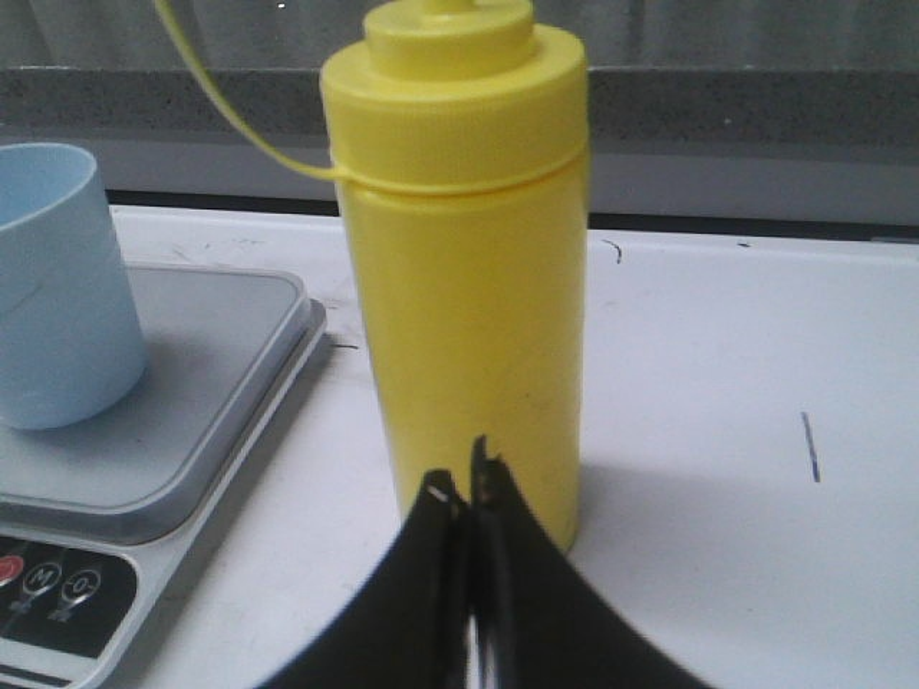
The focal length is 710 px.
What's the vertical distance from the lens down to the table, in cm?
20.7cm
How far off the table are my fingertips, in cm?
11.3cm
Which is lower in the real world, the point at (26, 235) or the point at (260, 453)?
the point at (260, 453)
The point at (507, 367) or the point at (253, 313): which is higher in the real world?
the point at (507, 367)
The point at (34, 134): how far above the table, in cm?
5.0cm
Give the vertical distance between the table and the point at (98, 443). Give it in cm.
3.6cm
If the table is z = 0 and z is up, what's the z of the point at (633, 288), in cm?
0.0cm
